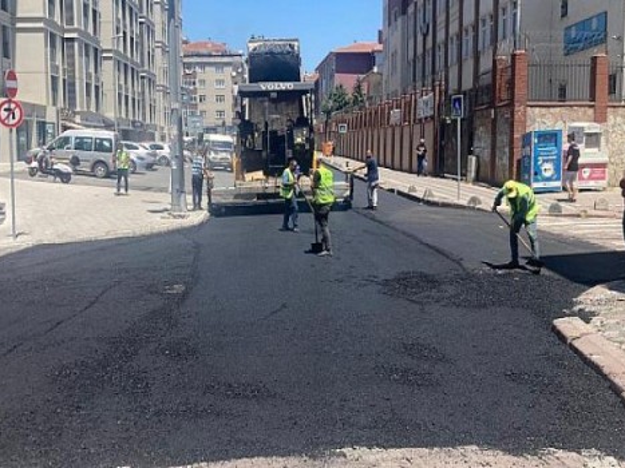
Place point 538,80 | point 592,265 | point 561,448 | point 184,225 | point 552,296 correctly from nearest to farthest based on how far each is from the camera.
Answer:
1. point 561,448
2. point 552,296
3. point 592,265
4. point 184,225
5. point 538,80

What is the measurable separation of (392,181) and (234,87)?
15339 mm

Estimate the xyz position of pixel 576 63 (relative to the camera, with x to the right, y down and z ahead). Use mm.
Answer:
(9311, -6030, 29449)

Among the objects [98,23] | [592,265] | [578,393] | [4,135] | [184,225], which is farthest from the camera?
[98,23]

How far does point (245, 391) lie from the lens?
20.7ft

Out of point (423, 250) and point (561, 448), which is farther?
point (423, 250)

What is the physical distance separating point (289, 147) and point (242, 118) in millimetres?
1511

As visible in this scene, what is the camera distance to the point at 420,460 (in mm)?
4985

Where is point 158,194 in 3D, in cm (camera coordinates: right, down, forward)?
(-573, -147, 3057)

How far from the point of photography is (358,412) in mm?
5824

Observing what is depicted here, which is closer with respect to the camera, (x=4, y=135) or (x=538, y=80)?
(x=538, y=80)

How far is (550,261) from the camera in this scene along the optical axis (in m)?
12.7

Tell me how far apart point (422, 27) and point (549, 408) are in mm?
50212

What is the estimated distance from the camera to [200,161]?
2445 centimetres

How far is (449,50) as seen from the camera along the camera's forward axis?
46.4 metres

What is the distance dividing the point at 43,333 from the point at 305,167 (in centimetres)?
1490

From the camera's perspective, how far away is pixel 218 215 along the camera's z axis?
22063 millimetres

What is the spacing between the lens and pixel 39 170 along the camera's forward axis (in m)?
37.3

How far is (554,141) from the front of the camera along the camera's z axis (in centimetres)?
2631

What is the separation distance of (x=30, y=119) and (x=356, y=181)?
95.9 feet

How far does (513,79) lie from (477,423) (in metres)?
23.4

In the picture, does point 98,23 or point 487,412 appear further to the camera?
point 98,23

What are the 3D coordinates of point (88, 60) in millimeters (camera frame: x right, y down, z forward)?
(-19219, -14905, 70482)
